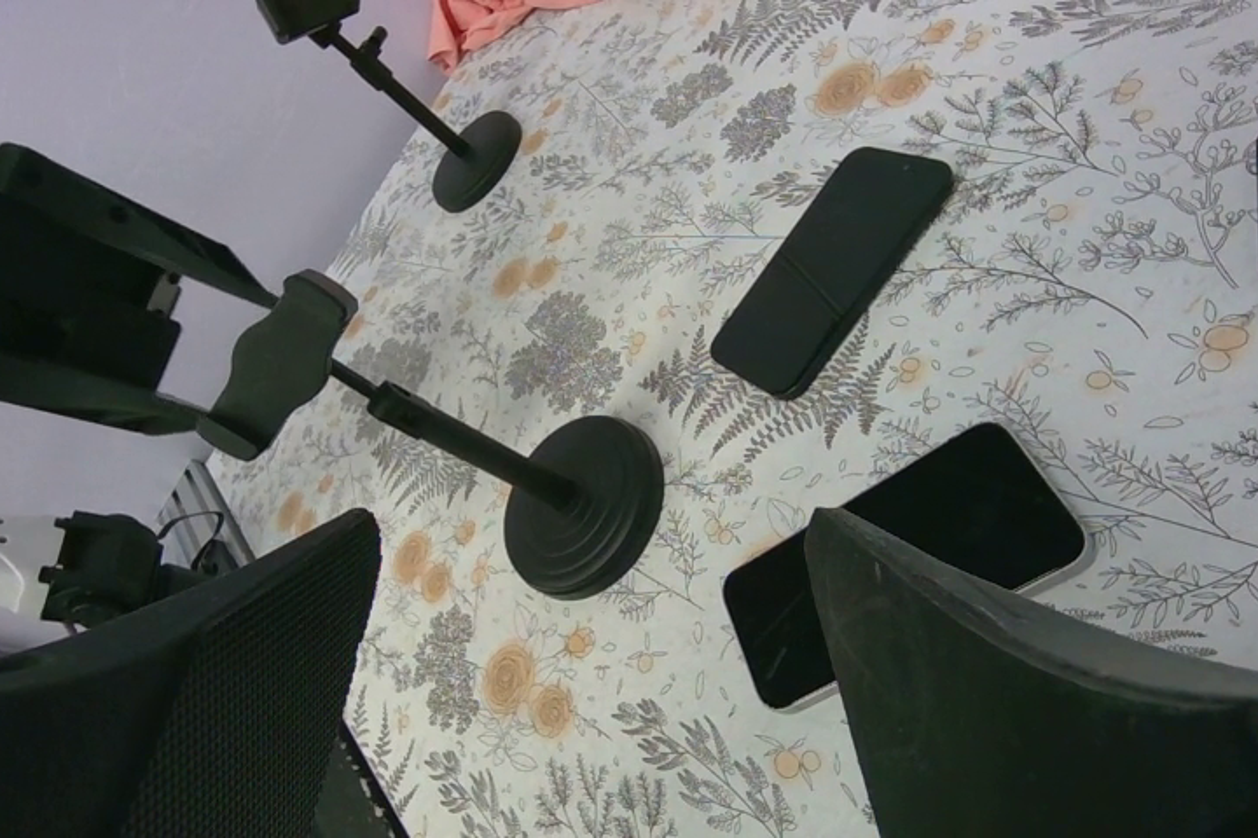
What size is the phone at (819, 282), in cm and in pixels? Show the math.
Actual size ≈ 14.6 cm
Endpoints: (748, 380), (912, 156)
Size in the image = √((912 - 748)² + (380 - 156)²) = 278 px
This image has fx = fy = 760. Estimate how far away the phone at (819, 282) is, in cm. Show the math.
Distance = focal length · actual size / size in the image = 760 · 14.6 / 278 = 39.9 cm
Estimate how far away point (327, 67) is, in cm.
87.6
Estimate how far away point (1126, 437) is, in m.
0.29
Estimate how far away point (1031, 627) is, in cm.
8.5
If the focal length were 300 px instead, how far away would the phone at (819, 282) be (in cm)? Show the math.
Distance = focal length · actual size / size in the image = 300 · 14.6 / 278 = 15.8 cm
